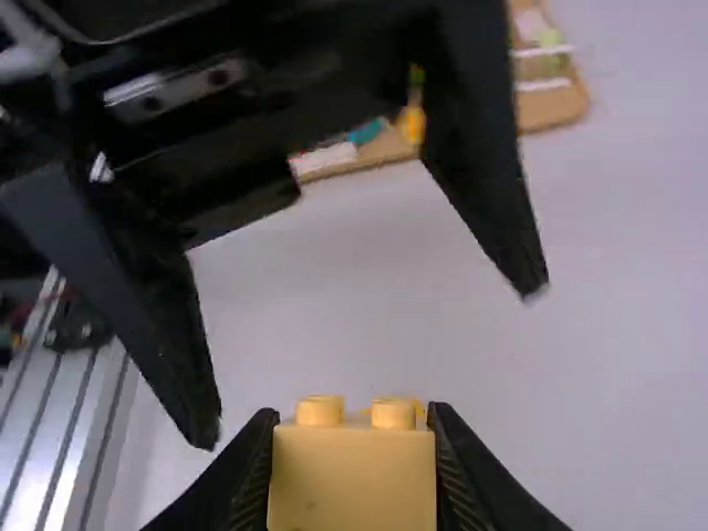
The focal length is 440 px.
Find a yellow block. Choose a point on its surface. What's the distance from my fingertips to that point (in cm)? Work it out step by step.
Where the fingertips would meet: pixel (358, 429), depth ≈ 9.5 cm
Yellow block: pixel (352, 475), depth ≈ 8.0 cm
Forward = object depth − fingertip depth = 8.0 − 9.5 = -1.5 cm
Right of the fingertips ≈ -0.1 cm
Down from the fingertips ≈ 0.3 cm
Total distance = √(forward² + right² + down²) = √((-1.5)² + (-0.1)² + 0.3²) = 1.5 cm
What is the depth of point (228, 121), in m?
0.129
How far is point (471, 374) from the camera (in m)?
0.330
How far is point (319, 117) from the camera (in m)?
0.140
